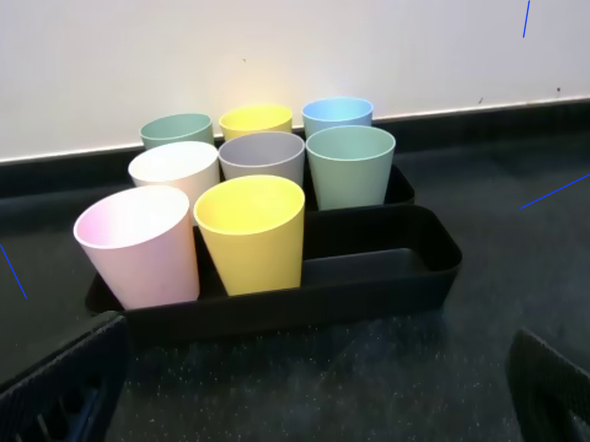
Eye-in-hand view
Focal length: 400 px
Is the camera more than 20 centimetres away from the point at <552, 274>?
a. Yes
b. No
a.
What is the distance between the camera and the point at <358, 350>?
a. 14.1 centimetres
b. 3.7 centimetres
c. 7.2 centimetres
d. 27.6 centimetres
d.
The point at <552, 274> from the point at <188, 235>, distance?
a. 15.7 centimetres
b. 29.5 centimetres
b.
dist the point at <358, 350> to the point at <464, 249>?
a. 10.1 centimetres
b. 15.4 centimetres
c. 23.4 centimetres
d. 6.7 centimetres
b.
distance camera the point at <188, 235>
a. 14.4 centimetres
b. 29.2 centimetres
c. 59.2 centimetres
b.
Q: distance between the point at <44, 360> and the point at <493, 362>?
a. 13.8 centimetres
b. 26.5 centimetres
b.
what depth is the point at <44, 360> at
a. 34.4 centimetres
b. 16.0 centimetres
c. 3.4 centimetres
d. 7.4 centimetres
d.
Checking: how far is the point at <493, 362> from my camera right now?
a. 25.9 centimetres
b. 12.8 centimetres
a.
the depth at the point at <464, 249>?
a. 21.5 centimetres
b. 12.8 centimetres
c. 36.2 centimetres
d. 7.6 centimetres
c.
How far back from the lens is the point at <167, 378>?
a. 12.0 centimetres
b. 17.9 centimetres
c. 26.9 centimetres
c.
